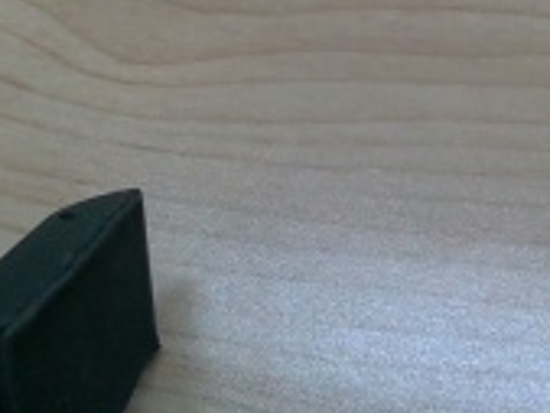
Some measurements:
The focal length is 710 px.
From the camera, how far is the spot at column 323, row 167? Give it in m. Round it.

About 0.12m.

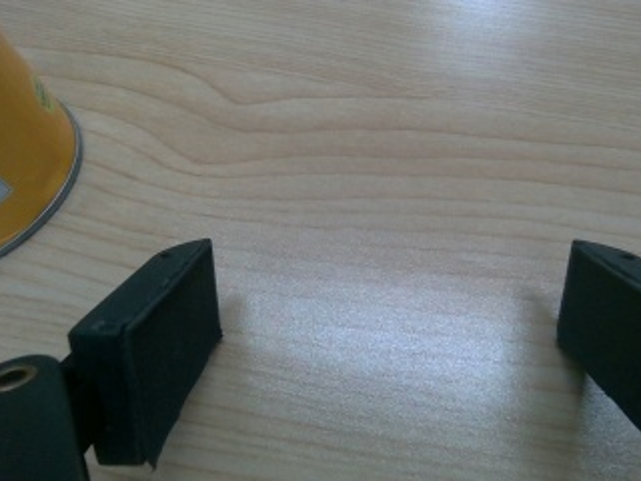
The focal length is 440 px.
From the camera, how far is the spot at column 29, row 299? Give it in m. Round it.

About 0.11m.

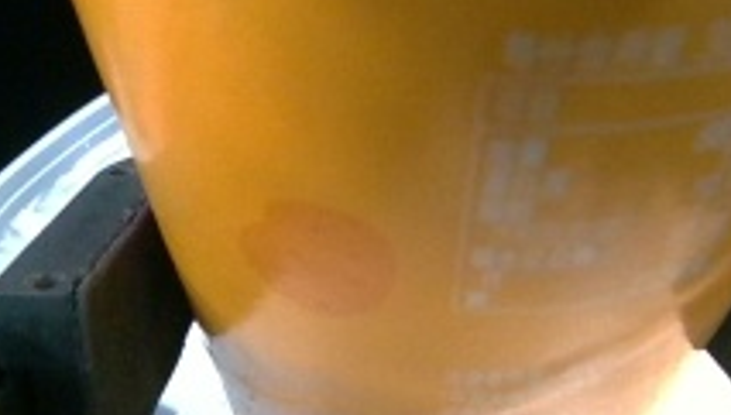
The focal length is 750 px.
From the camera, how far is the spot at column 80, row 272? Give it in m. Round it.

About 0.07m.

